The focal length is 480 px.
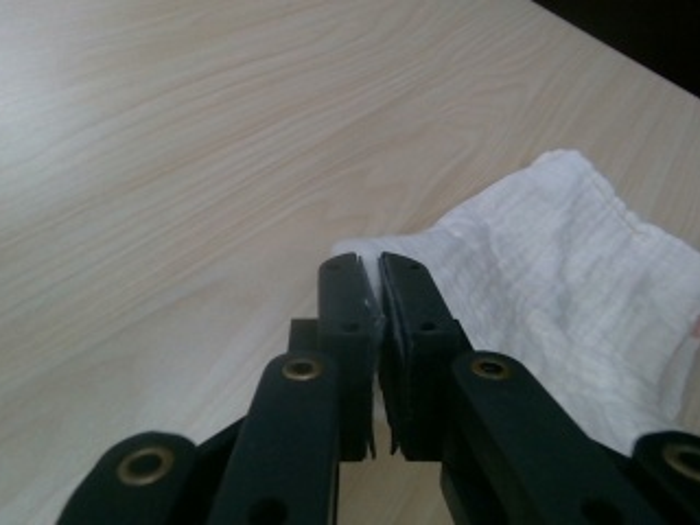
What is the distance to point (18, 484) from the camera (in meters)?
0.138

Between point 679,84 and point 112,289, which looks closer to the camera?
point 112,289

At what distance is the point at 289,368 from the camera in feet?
0.237

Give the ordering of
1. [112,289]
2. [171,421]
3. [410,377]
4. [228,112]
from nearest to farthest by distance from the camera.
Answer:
[410,377]
[171,421]
[112,289]
[228,112]

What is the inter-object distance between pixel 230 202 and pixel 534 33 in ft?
1.306

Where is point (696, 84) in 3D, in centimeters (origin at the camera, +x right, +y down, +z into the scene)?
(38.4, -19.8, 54.5)

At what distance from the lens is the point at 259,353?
188mm

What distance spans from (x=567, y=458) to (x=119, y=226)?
0.199m

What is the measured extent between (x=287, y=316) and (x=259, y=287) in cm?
1.8

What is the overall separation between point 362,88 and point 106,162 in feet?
0.584

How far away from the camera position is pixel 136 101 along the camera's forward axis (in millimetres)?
254

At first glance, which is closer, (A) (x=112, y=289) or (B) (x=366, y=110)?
(A) (x=112, y=289)

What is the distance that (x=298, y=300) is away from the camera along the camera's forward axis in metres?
0.209

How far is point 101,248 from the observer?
19.4 cm

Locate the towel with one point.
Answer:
(572, 272)

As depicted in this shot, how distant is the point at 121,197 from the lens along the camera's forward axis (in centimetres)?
21.3

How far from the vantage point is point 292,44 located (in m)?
0.335

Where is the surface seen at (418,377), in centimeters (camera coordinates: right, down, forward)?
(1.1, 1.9, 7.8)
